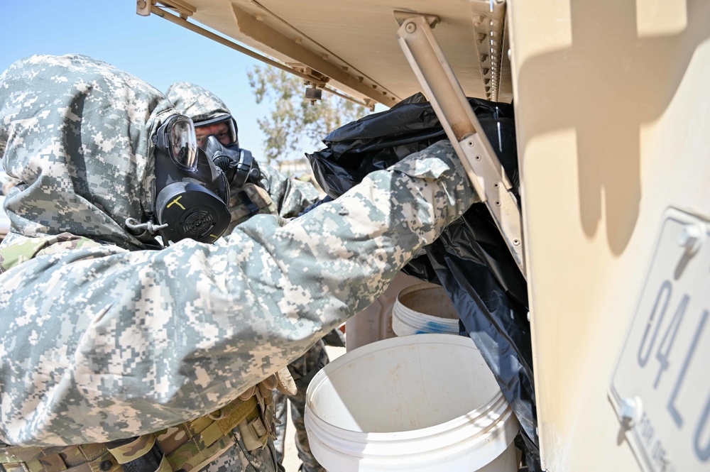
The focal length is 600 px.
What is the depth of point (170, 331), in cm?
110.5
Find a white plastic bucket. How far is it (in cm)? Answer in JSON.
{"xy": [424, 311], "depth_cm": 186.4}
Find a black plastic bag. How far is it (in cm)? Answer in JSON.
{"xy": [402, 142], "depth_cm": 135.2}
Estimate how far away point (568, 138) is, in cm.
94.2
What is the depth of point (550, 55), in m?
0.93
